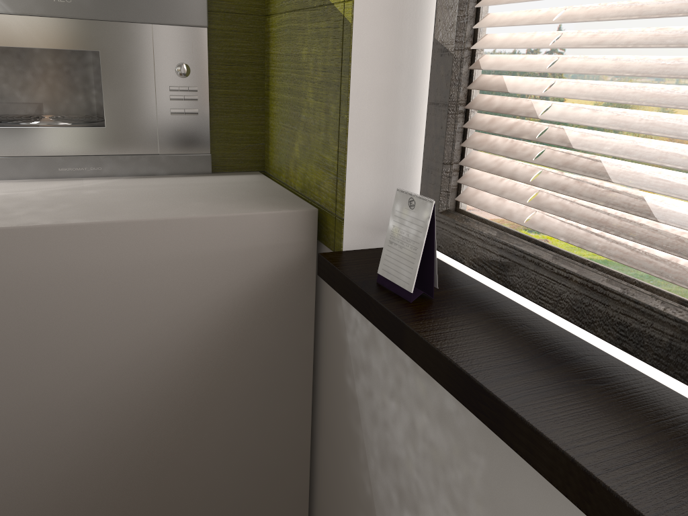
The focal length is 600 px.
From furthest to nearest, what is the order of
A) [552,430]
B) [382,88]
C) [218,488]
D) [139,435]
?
1. [218,488]
2. [139,435]
3. [382,88]
4. [552,430]

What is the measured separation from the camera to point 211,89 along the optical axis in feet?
5.17

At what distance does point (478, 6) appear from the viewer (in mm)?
1051

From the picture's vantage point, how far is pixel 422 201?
0.97 m

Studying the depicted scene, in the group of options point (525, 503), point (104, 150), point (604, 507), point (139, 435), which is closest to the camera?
point (604, 507)

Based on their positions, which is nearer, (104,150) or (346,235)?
(346,235)

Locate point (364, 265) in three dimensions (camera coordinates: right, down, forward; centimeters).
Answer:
(4, 1, 116)

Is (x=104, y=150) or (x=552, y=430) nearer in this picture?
(x=552, y=430)

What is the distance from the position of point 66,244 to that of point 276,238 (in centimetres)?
41

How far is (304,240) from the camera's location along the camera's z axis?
130 centimetres

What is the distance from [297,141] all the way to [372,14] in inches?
15.4

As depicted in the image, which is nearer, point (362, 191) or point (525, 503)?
point (525, 503)

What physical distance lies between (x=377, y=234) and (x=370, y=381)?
307 mm

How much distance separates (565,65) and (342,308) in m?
0.64

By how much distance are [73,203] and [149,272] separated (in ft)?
0.77

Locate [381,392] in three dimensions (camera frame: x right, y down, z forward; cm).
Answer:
(7, 25, 113)

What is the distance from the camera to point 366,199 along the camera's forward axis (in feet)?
4.03

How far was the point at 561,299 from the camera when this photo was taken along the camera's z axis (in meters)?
0.89

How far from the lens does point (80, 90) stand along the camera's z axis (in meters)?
1.44

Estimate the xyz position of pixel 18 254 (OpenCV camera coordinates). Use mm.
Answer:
(-590, -7, 1080)

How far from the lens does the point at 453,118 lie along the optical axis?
1.12 m

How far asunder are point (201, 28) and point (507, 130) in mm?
883

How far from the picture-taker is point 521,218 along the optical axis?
1.01m
